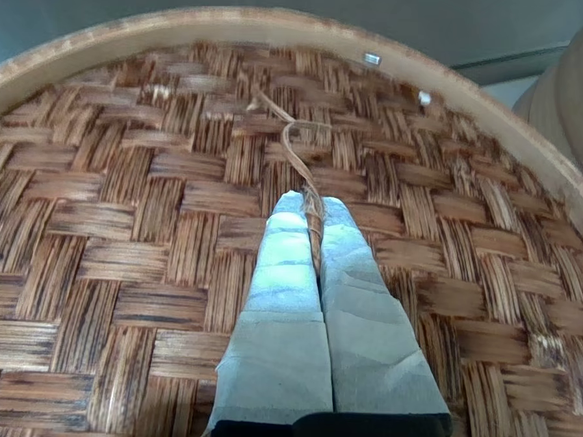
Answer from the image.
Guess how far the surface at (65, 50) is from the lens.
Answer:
17.7 centimeters
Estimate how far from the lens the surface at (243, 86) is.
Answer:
19.1 centimeters
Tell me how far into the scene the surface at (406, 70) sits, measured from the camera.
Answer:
20.7 centimeters
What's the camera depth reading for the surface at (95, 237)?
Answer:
13.7 centimeters
